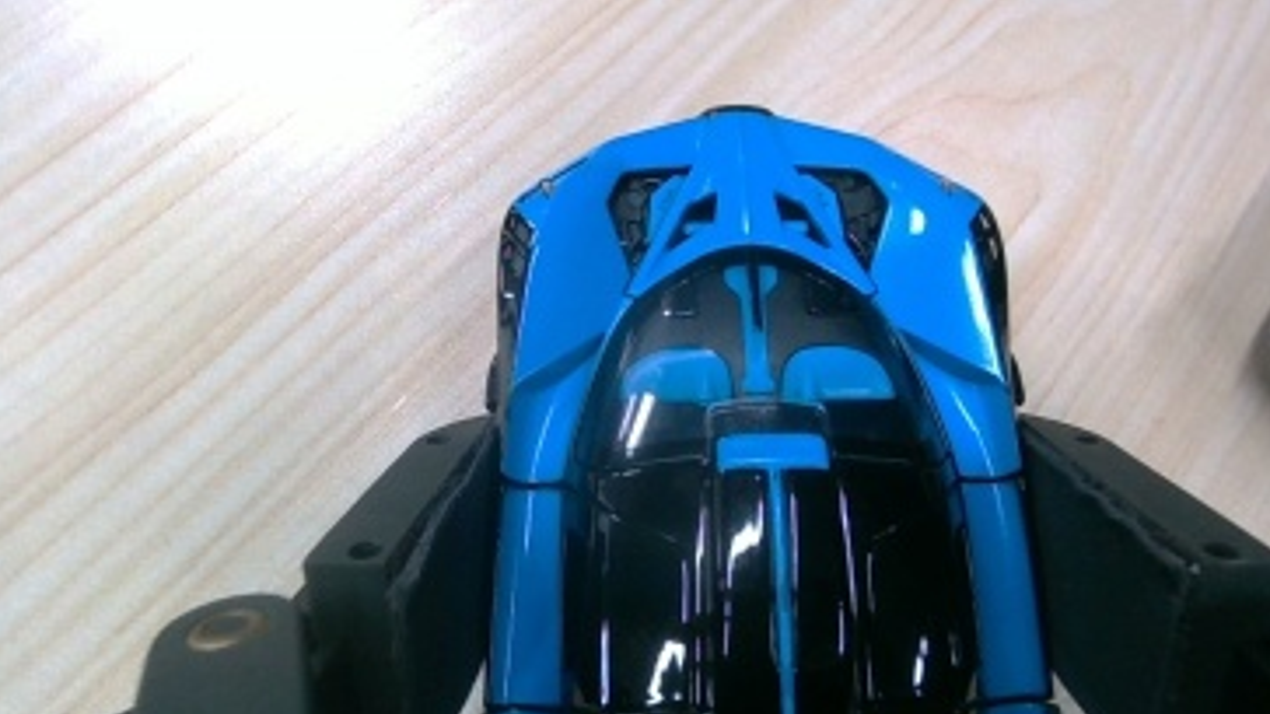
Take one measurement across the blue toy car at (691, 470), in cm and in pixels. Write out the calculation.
Real size ≈ 5.4 cm
Edge pixels: (502, 470), (1019, 470)
Apparent size = 1019 - 502 = 517 px
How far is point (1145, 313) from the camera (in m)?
0.124
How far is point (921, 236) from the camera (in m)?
0.088
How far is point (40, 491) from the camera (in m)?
0.114
